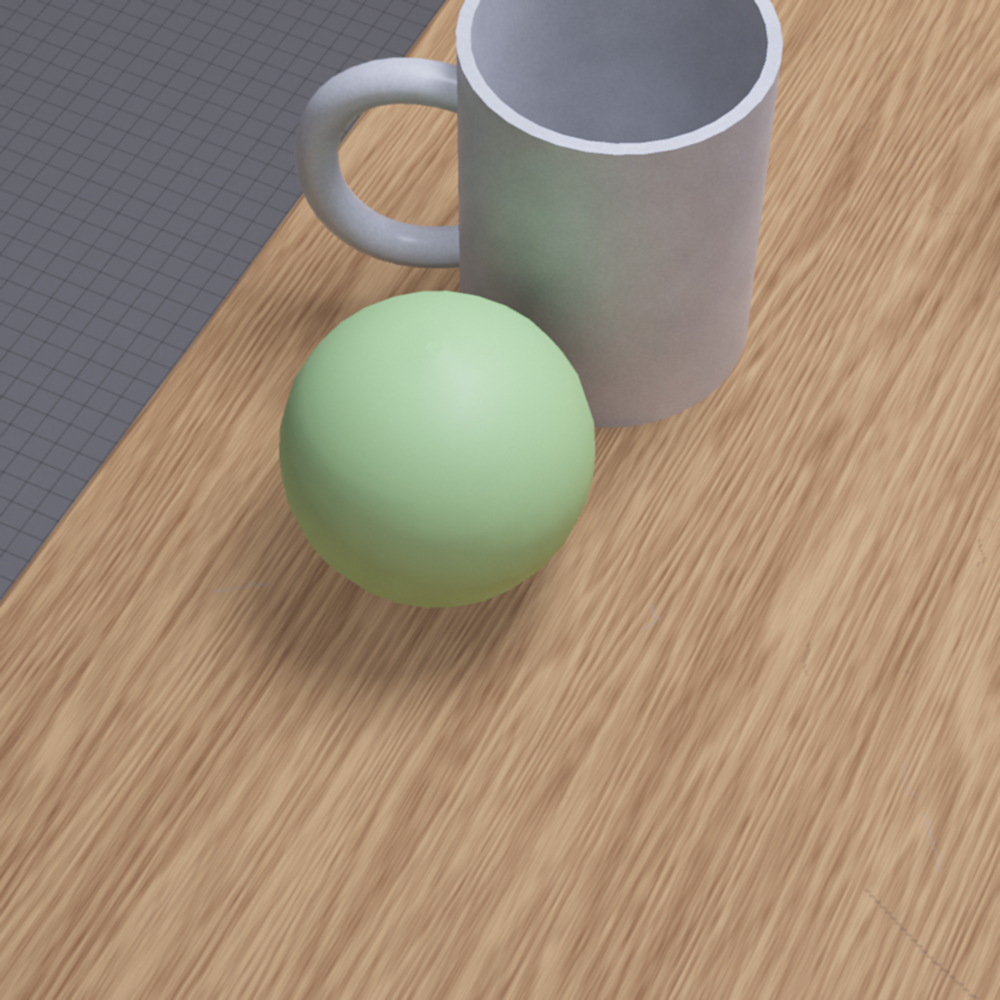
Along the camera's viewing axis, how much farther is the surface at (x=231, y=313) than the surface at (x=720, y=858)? 3.4 in
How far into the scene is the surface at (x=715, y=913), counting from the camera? 20.6 in
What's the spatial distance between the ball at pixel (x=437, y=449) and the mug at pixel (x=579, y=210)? 2.5 in
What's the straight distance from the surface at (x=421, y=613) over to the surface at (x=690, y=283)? 3.7 in
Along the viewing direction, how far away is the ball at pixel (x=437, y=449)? 20.4 in
